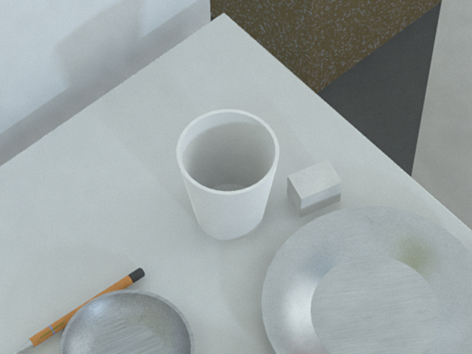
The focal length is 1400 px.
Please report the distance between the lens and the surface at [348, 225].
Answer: 115.9 centimetres
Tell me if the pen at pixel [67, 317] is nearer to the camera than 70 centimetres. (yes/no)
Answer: no
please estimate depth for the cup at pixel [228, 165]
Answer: 117.7 centimetres
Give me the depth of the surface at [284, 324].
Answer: 111.1 centimetres
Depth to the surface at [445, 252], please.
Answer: 114.4 centimetres
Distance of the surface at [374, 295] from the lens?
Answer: 113.5 centimetres
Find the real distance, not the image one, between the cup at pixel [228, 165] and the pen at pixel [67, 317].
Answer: 18.5 centimetres
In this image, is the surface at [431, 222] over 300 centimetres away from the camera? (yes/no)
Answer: no
